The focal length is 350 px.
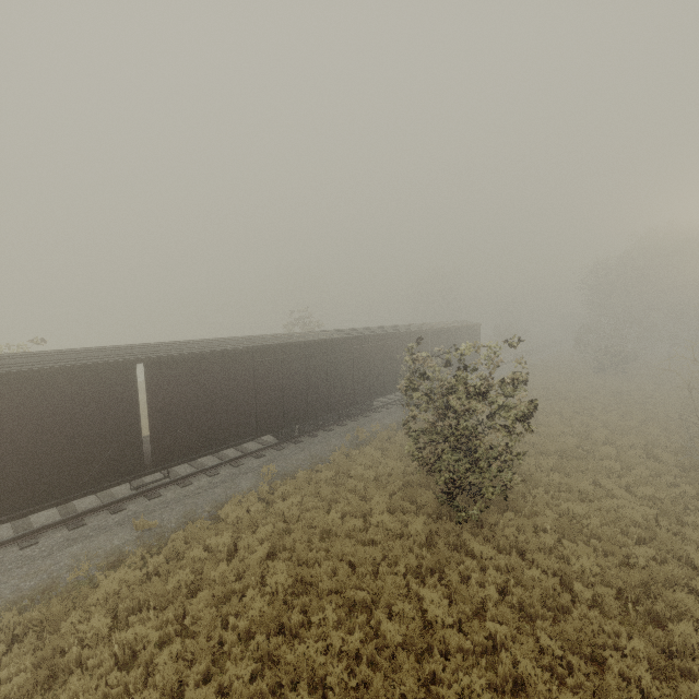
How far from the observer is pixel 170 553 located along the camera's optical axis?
9.62 m

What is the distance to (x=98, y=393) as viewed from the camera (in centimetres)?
977

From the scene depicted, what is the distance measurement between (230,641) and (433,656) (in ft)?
13.2

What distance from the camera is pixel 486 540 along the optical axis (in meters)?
10.2

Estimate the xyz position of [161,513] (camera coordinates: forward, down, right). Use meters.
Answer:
(10.96, 5.16, -5.91)

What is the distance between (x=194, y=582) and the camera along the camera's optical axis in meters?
8.45

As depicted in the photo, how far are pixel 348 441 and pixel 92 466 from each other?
10.2 meters

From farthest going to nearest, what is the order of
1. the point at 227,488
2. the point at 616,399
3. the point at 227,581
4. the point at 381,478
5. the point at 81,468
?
the point at 616,399 → the point at 381,478 → the point at 227,488 → the point at 81,468 → the point at 227,581

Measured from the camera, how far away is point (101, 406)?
9.82 metres

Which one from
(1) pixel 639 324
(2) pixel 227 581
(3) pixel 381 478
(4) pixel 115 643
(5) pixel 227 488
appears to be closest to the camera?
(4) pixel 115 643

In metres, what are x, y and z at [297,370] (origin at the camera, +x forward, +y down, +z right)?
(15.20, 0.93, -2.26)

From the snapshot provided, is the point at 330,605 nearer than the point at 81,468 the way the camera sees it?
Yes

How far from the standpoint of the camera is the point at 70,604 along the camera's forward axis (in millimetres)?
7496

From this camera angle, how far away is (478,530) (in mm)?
10320

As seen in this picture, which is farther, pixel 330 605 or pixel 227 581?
pixel 227 581

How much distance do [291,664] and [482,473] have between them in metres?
6.58

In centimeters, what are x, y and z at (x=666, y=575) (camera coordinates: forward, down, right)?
(818, 528, 743)

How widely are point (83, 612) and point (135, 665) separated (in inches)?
101

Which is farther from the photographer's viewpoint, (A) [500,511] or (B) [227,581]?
(A) [500,511]

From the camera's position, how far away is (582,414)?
21281 millimetres
